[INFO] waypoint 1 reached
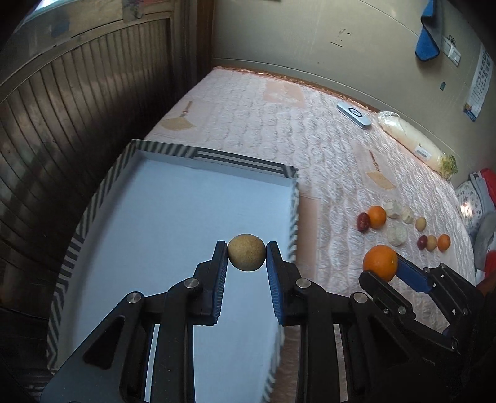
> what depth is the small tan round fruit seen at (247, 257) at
11.2 centimeters
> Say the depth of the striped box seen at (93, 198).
16.6 centimeters
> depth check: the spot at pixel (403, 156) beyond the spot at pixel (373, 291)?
Yes
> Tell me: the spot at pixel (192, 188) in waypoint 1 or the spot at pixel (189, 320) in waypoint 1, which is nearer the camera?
The spot at pixel (189, 320) in waypoint 1
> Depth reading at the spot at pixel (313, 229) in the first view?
22.0 centimeters
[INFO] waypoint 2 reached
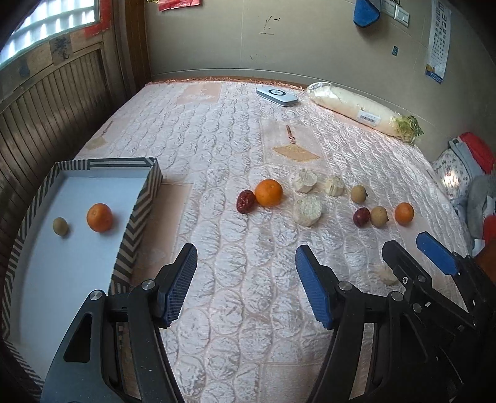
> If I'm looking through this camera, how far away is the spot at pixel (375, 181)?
26.7 centimeters
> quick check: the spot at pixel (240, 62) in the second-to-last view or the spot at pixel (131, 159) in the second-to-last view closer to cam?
The spot at pixel (131, 159) in the second-to-last view
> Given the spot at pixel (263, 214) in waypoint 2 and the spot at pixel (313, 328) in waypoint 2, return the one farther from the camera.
The spot at pixel (263, 214) in waypoint 2
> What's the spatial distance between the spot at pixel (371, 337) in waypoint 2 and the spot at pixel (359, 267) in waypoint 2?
8.3 centimeters
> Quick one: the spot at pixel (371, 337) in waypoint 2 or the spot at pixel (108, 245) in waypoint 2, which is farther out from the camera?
The spot at pixel (108, 245) in waypoint 2
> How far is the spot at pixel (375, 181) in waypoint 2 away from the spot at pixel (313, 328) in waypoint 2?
25.1 centimeters
